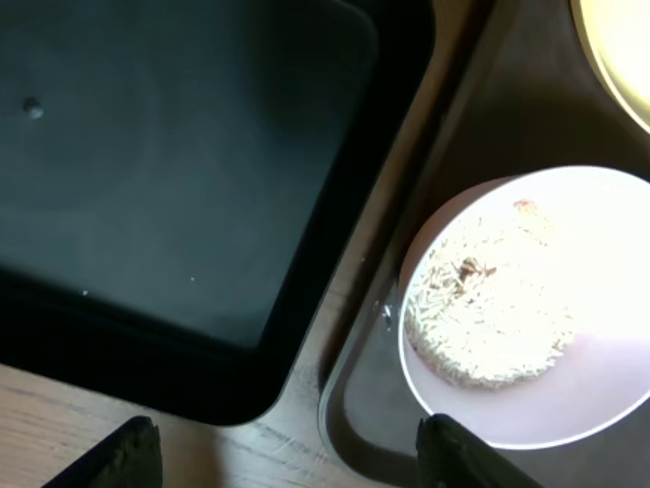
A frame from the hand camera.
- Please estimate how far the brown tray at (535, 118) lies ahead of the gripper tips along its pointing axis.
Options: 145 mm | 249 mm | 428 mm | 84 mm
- 145 mm
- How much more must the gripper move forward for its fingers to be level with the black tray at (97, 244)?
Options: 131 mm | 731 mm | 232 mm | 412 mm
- 131 mm
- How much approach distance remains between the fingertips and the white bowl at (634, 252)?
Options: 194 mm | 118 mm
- 118 mm
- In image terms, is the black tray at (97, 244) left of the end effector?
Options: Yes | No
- Yes
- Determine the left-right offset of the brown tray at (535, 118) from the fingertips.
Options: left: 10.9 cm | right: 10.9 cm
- right: 10.9 cm
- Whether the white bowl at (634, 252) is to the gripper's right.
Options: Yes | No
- Yes
